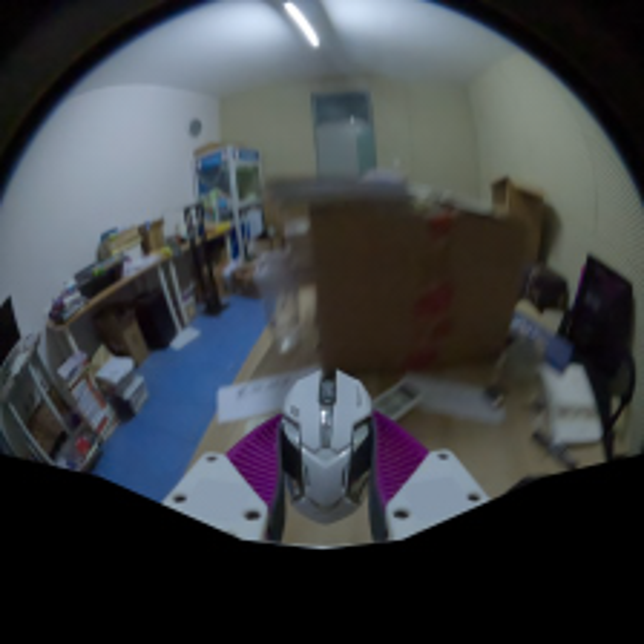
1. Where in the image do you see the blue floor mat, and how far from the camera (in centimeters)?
[179, 360], 179 cm
